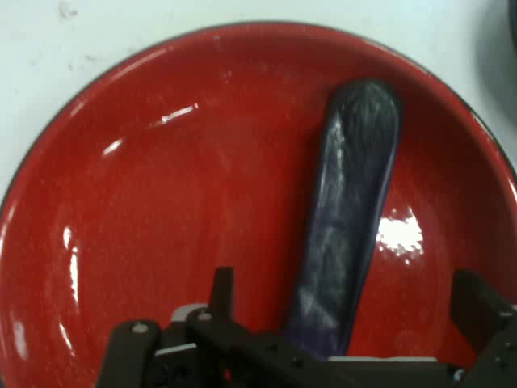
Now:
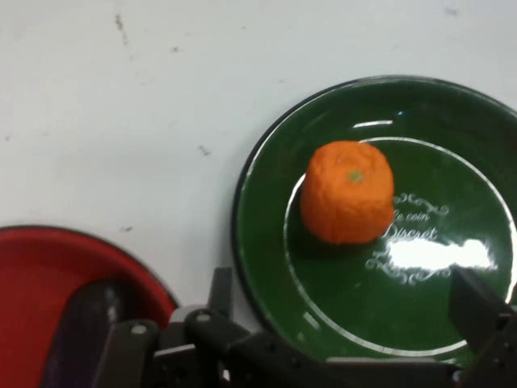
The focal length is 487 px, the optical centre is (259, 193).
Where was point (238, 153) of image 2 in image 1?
out of view
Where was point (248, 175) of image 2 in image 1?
out of view
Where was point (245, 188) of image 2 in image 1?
out of view
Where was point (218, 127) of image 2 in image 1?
out of view
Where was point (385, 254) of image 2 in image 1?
out of view
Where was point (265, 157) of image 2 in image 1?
out of view
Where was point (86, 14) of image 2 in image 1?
out of view
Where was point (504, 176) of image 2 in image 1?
out of view
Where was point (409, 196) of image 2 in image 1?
out of view
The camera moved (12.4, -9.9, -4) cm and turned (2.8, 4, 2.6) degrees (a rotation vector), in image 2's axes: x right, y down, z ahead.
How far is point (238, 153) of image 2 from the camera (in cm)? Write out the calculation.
In image 1: out of view, so can't triangulate
Estimated depth ~ 36.1 cm
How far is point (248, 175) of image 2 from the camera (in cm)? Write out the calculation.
In image 1: out of view, so can't triangulate
Estimated depth ~ 31.4 cm
